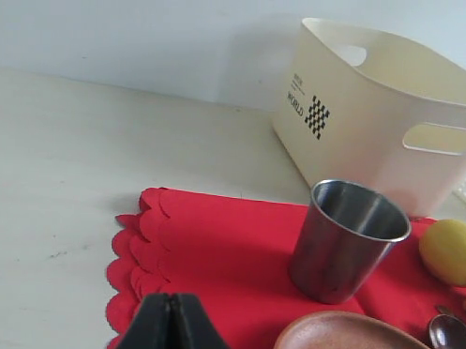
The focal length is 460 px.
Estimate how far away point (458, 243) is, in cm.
40.8
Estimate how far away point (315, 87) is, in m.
0.524
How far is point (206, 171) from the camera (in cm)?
50.8
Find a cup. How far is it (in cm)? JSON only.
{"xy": [344, 240], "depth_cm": 33.0}
